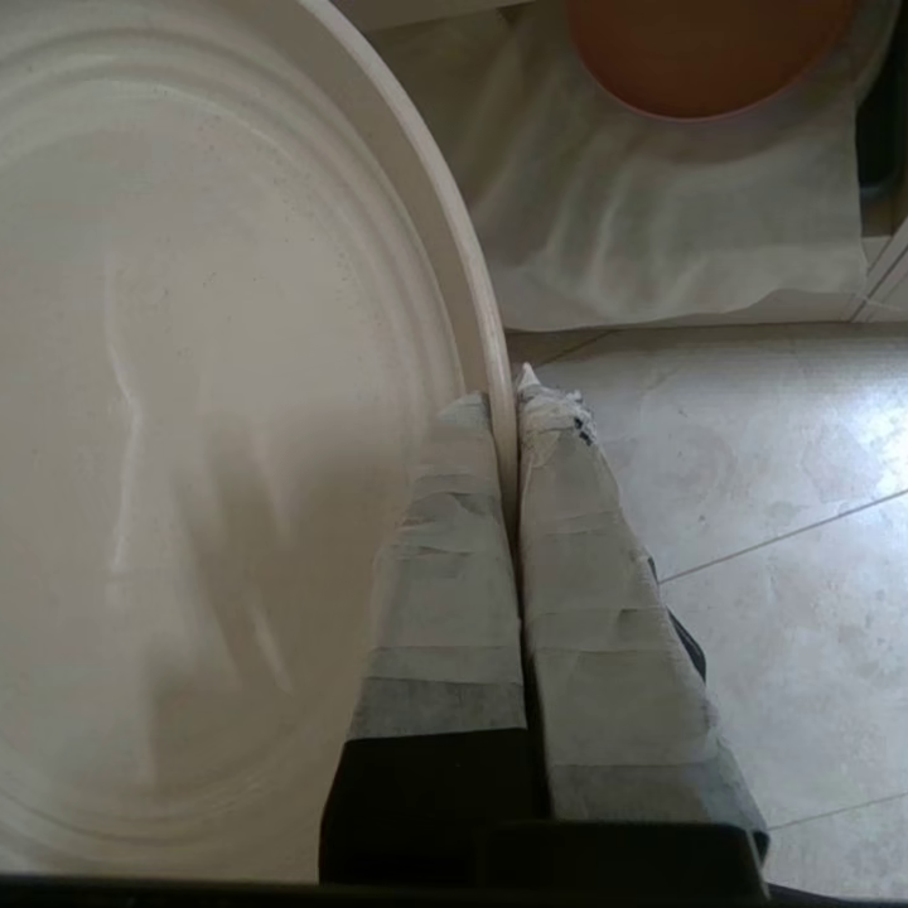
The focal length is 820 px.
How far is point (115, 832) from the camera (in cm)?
17.2
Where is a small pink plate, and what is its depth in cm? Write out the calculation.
Location: (700, 46)
Edges: (580, 59), (820, 59)
Apparent size = 820 - 580 = 240 px
Actual size ≈ 16.1 cm
Depth = focal length * actual size / apparent size = 820 * 16.1 / 240 = 55.0 cm
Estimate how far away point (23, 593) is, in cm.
18.4
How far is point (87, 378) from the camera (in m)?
0.18
